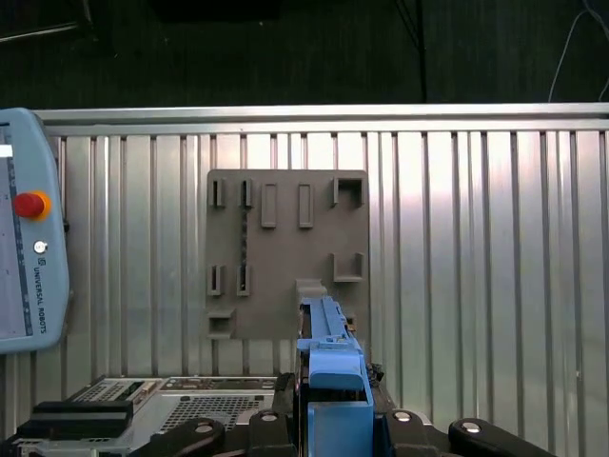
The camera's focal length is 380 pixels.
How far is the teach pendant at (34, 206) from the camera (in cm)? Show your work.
Actual size ≈ 28.5 cm
Edge pixels: (34, 114), (34, 349)
Size in the image = 349 - 114 = 235 px
Distance = focal length × actual size / size in the image = 380 × 28.5 / 235 = 46.1 cm
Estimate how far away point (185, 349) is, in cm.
48.7
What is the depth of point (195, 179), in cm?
49.1
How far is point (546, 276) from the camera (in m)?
0.493
